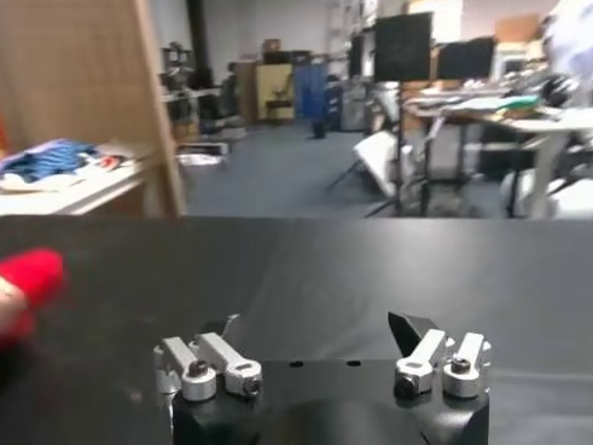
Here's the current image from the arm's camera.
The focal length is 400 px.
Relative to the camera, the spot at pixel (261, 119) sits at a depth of 7.78 metres.
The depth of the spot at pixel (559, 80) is 2.36 metres.
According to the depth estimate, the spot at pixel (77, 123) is 1.49 metres from the camera.
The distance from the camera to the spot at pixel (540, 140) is 1.38 metres.
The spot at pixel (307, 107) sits 7.70 metres from the camera.
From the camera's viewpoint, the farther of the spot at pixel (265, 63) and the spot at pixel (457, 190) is the spot at pixel (265, 63).
